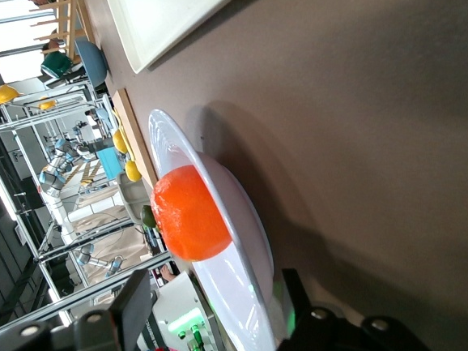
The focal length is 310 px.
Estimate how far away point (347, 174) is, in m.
0.12
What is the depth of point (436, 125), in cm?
7.8
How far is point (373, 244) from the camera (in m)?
0.12
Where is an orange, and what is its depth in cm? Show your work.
Pixel: (187, 213)
Edges: (166, 175), (208, 258)
Size in pixels = √((208 - 166)² + (258 - 175)²) = 93 px
True size ≈ 6.7 cm
Distance = focal length · true size / size in pixels = 310 · 6.7 / 93 = 22.3 cm
